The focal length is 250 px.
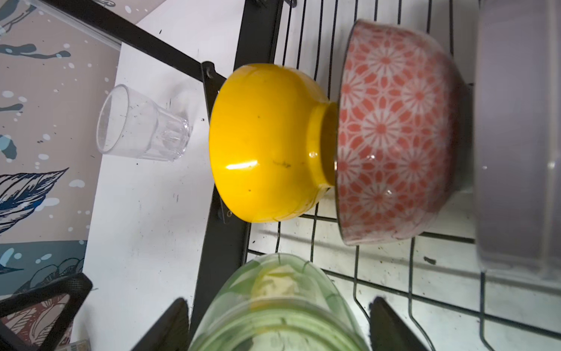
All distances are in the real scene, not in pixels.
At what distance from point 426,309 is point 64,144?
683 mm

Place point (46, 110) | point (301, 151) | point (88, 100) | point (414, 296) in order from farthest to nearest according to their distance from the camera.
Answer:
point (88, 100), point (46, 110), point (414, 296), point (301, 151)

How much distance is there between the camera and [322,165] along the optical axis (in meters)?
0.147

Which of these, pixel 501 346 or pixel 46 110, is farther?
pixel 46 110

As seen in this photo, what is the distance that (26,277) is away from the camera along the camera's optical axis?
481 millimetres

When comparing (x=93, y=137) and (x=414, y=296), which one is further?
(x=93, y=137)

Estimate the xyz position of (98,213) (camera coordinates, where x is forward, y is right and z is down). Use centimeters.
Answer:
(49.5, -35.6, 6.9)

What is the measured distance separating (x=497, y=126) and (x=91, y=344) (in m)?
0.587

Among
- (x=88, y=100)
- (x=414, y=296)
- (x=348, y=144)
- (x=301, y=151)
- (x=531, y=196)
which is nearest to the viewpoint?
(x=531, y=196)

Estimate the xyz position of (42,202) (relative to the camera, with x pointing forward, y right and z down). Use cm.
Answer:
(50.3, -47.5, 4.9)

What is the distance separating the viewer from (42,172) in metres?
0.504

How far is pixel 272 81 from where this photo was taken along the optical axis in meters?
0.149

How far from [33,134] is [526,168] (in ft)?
2.319

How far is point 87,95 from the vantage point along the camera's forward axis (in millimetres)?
573

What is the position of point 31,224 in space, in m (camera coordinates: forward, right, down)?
(0.489, -0.481, 0.087)

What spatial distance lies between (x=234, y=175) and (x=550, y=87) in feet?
0.426

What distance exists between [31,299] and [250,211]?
0.569 ft

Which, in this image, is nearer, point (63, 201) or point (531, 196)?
point (531, 196)

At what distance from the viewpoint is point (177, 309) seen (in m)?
0.087

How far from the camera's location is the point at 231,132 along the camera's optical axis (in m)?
0.143

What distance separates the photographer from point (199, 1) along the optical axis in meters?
0.407

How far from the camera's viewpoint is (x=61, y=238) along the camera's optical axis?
0.525m

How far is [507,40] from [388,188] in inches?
2.18
